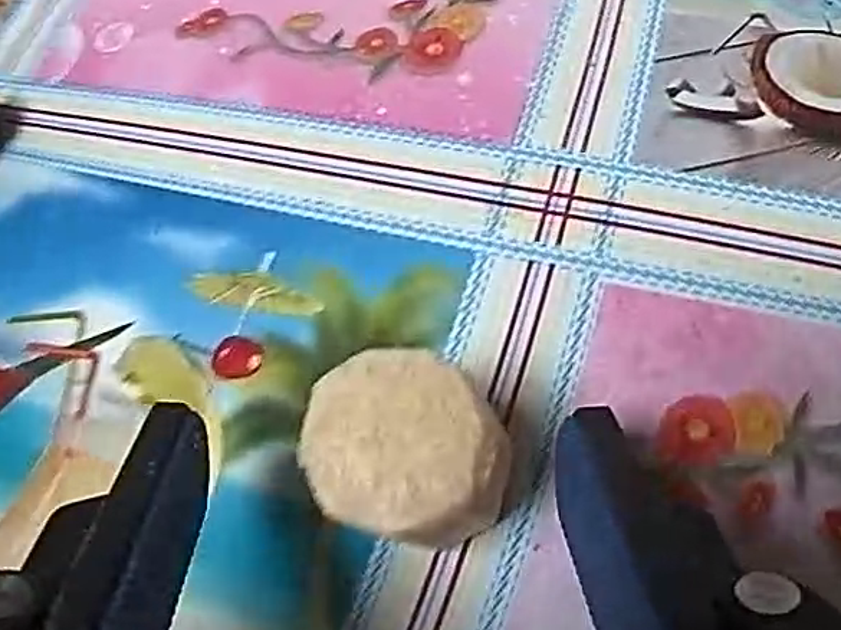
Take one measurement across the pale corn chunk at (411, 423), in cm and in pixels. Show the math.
Actual size ≈ 2.6 cm
Edges: (390, 542), (425, 349)
Apparent size = √((425 - 390)² + (542 - 349)²) = 196 px
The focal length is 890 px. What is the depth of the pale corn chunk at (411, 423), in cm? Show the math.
Depth = focal length · actual size / apparent size = 890 · 2.6 / 196 = 11.8 cm
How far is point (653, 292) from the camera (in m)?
0.14
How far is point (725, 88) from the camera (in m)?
0.16
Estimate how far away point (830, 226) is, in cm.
14.3
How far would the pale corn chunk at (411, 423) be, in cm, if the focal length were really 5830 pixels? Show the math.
Depth = focal length · actual size / apparent size = 5830 · 2.6 / 196 = 77.3 cm
